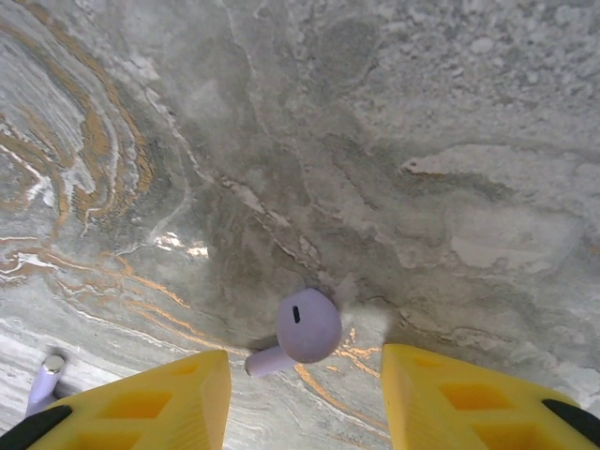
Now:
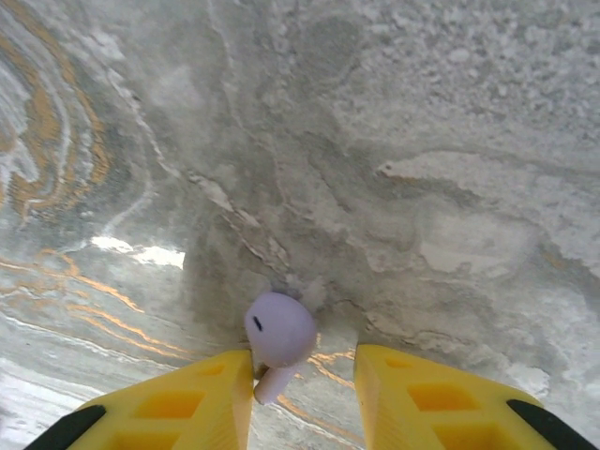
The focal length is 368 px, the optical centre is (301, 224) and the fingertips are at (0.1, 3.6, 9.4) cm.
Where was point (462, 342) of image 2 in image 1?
[502, 339]
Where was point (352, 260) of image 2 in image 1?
[381, 257]
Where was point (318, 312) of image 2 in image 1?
[351, 308]
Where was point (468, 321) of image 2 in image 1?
[507, 317]
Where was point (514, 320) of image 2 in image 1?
[559, 317]
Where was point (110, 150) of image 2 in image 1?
[152, 161]
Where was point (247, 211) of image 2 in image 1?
[278, 212]
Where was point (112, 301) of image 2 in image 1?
[162, 297]
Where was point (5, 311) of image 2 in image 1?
[76, 306]
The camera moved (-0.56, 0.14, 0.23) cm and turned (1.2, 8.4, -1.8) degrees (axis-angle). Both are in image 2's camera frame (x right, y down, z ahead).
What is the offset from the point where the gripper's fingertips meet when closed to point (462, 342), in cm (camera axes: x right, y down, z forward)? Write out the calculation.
Same point in image 1: (502, 339)
Lens distortion: small
With the camera's turn undone = (502, 339) rotated by (-1.2, -8.4, 1.8) degrees = (434, 345)
Disparity in x = 434 - 462 = -28 px
Pixels from centre = 434 - 301 = 133 px
Depth = (focal length * move right - pixels from centre * move ahead) / disparity = (368 * (-0.56) - 133 * 0.23) / (-28) = (-206.08 - 30.59) / (-28) = -236.67 / (-28) = 8.5 cm
Right of the camera = (x - centre x) * depth / focal length = (462 - 301) * 8.5 / 368 = 3.7 cm
Down from the camera = (y - centre y) * depth / focal length = (342 - 224) * 8.5 / 368 = 2.7 cm
Offset = (right, down, depth) - fingertips = (3.7, 2.7, 8.5) - (0.1, 3.6, 9.4) = (3.6, -0.9, -0.9) cm
Would closing now pinch that exact spot? maybe
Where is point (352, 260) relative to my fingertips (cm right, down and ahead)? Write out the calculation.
Same point in image 1: (381, 257)
Lens distortion: small
With the camera's turn undone = (381, 257) rotated by (-1.2, -8.4, 1.8) degrees = (325, 266)
Disparity in x = 325 - 352 = -27 px
Pixels from centre = 325 - 301 = 24 px
Depth = (focal length * move right - pixels from centre * move ahead) / disparity = (368 * (-0.56) - 24 * 0.23) / (-27) = (-206.08 - 5.52) / (-27) = -211.6 / (-27) = 7.8 cm
Right of the camera = (x - centre x) * depth / focal length = (352 - 301) * 7.8 / 368 = 1.1 cm
Down from the camera = (y - centre y) * depth / focal length = (260 - 224) * 7.8 / 368 = 0.8 cm
Offset = (right, down, depth) - fingertips = (1.1, 0.8, 7.8) - (0.1, 3.6, 9.4) = (1.0, -2.8, -1.6) cm
Would closing now pinch that exact spot? no
